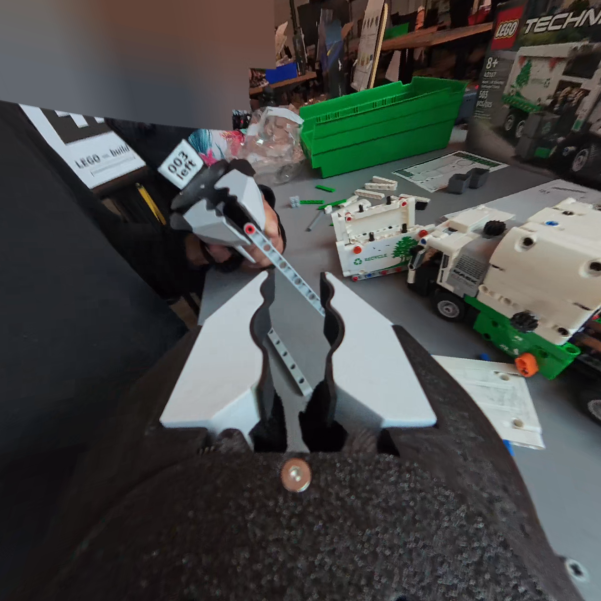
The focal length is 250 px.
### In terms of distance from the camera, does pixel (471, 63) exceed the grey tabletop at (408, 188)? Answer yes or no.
yes

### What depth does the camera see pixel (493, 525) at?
46mm

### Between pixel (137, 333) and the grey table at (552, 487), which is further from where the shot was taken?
pixel (137, 333)

